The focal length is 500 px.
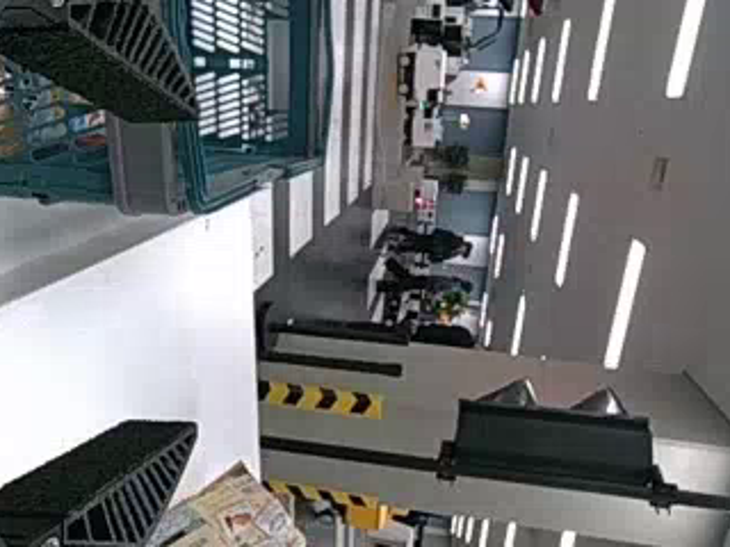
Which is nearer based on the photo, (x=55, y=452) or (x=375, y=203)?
(x=55, y=452)

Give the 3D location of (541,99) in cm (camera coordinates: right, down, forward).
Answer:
(337.0, -333.0, 922.6)

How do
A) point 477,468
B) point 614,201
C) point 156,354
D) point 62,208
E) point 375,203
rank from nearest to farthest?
1. point 62,208
2. point 156,354
3. point 477,468
4. point 614,201
5. point 375,203

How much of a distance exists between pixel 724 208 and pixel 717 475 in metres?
1.542

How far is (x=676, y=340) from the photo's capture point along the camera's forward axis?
10.771ft

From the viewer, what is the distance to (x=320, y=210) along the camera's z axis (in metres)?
4.171

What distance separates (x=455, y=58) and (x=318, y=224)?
22.015 ft

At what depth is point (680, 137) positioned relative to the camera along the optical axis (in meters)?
3.541

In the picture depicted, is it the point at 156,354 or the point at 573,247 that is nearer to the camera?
the point at 156,354

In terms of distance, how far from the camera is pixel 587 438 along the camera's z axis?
181.1 cm

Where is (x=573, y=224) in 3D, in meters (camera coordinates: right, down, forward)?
(2.673, -0.629, 6.198)

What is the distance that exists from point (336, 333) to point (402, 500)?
103.5cm

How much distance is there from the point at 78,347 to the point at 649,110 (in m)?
4.859

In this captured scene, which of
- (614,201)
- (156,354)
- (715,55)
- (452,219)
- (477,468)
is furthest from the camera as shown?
(452,219)

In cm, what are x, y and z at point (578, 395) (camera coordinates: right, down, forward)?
(125.6, 71.9, 285.0)

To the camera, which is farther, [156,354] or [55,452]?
[156,354]

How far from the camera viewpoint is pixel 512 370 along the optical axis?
3096 mm

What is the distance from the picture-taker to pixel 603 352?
4.661 meters

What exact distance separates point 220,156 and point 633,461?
1.898 m

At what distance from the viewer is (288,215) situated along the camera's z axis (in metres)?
3.326

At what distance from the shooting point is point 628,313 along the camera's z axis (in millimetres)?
4164

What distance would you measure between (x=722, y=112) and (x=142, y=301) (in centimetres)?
366.9

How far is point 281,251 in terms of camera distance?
3270 mm
